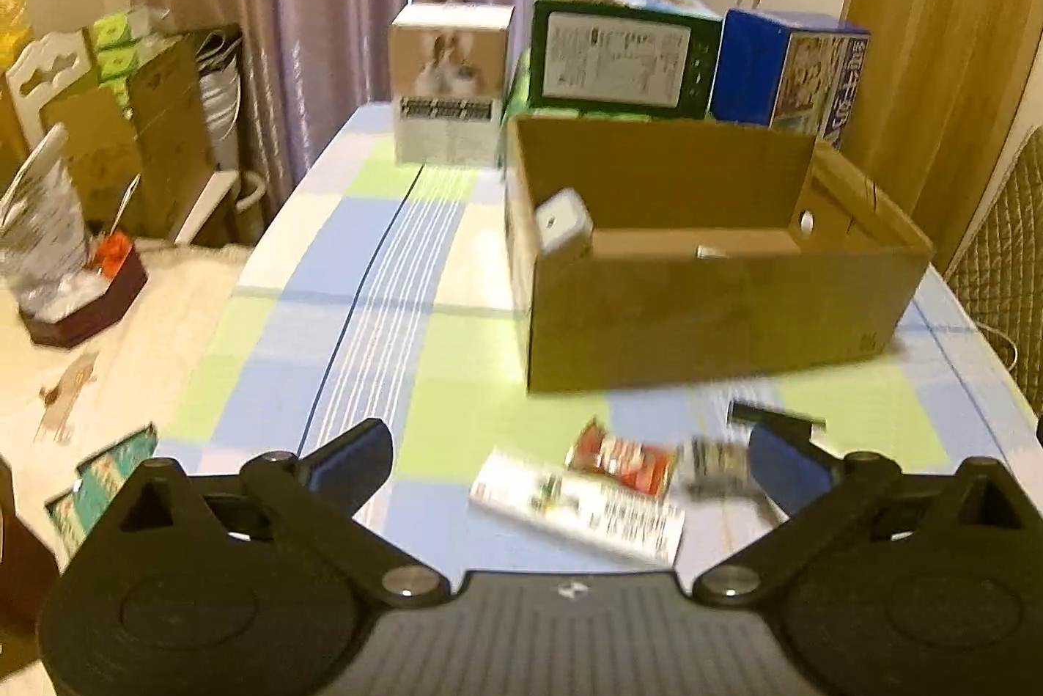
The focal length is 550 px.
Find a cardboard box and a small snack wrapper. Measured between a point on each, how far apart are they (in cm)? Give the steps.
Cardboard box: pixel (698, 277), depth: about 35.0 cm
Small snack wrapper: pixel (641, 466), depth: about 34.6 cm
Difference in the image plane: about 12.9 cm
Depth difference = 35.0 - 34.6 = 0.4 cm
Distance = sqrt(difference in the image plane^2 + depth difference^2) = sqrt(12.9^2 + 0.4^2) = 12.9 cm
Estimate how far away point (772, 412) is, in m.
0.40
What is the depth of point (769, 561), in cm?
6.4
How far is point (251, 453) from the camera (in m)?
0.33
